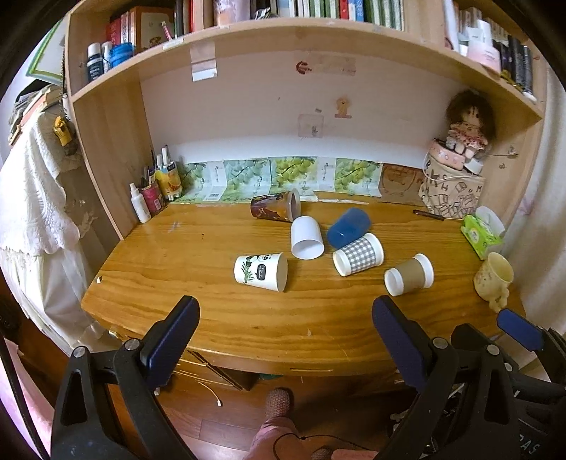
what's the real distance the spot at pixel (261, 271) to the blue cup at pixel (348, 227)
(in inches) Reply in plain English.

Roughly 8.4 inches.

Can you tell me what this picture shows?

A wide-angle view of a curved wooden desk with several cups lying on it, a shelf of books above, and black gripper parts in the foreground.

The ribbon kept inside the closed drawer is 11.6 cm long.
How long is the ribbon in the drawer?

The ribbon is 11.6 cm long.

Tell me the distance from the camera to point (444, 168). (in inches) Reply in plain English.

About 18.7 inches.

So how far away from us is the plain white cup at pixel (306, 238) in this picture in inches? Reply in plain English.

Depth: 16.8 inches.

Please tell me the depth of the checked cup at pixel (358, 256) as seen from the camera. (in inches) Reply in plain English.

The depth is 15.3 inches.

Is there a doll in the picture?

Yes

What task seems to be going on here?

Someone seems to be using a hand-held gripper to handle or arrange the cups lying on the desk.

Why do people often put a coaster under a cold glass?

To protect the surface from moisture

